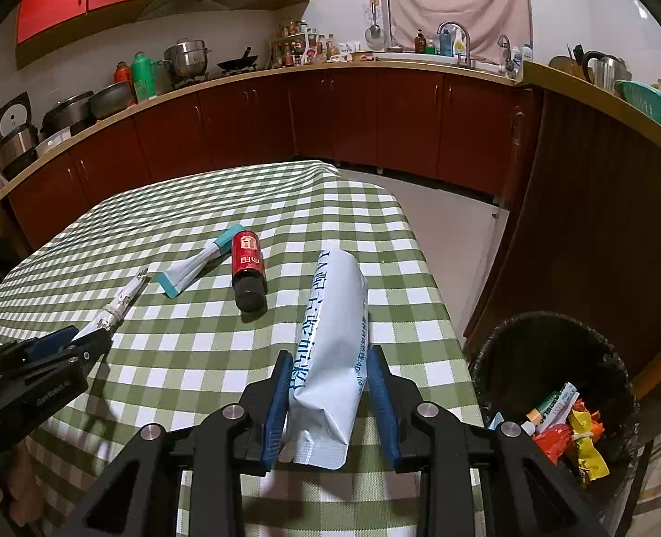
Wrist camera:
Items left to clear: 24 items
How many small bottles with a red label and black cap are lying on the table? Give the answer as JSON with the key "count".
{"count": 1}

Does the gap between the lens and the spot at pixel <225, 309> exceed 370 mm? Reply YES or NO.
NO

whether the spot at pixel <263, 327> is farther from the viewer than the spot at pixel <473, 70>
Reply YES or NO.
NO

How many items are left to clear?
24 items

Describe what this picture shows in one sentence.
A black gripper with blue pads is around a white tube on a checked tablecloth, in a kitchen with red cabinets and a bin off to the right.

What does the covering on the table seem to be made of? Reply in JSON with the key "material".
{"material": "fabric"}

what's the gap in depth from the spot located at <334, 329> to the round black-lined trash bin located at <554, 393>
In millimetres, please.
113 mm

